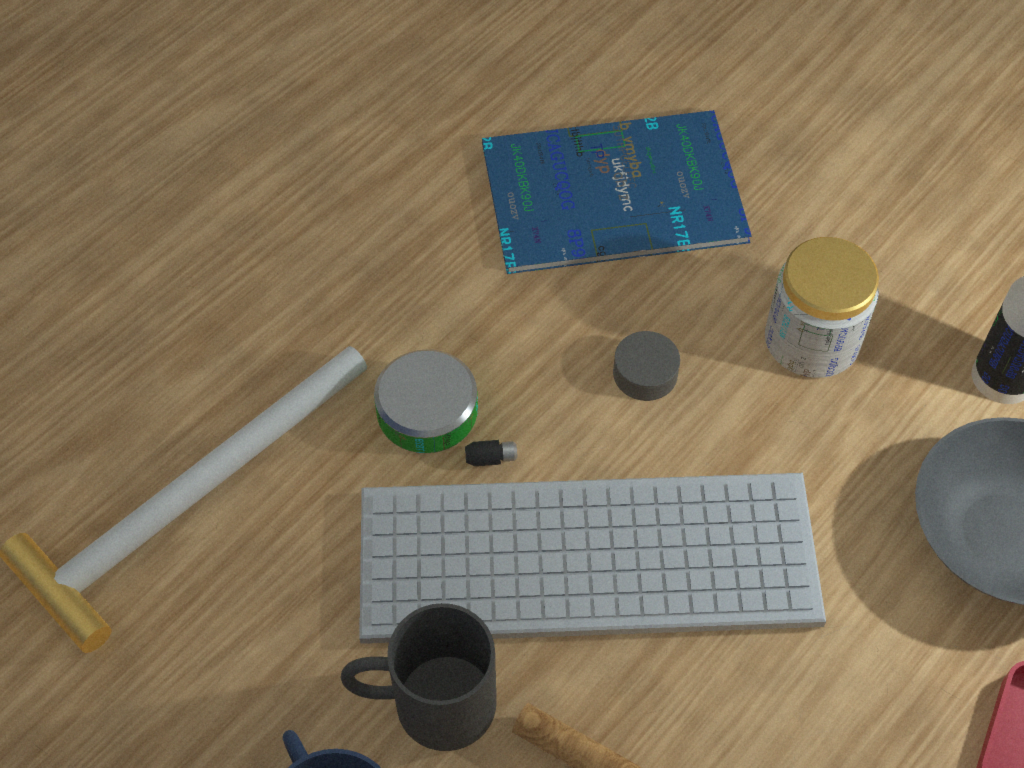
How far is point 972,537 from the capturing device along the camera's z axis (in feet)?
4.004

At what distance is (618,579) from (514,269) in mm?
317

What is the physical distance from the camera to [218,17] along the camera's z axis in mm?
1528

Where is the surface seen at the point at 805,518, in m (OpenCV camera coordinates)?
(0.234, 0.107, 1.218)

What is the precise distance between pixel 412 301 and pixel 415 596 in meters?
0.289

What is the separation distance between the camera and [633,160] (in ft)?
4.648

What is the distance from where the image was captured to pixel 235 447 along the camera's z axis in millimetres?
1240

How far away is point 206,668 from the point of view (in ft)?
3.831

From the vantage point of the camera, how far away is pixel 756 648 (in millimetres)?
1176

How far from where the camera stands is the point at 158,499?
1.215m

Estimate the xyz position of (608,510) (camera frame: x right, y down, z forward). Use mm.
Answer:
(77, 101, 1222)

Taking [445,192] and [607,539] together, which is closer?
[607,539]

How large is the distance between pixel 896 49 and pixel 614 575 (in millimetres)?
644

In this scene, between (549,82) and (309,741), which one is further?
(549,82)

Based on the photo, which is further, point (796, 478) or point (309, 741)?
point (796, 478)

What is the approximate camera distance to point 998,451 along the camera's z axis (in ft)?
4.072

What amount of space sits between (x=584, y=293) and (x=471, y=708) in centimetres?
42.4
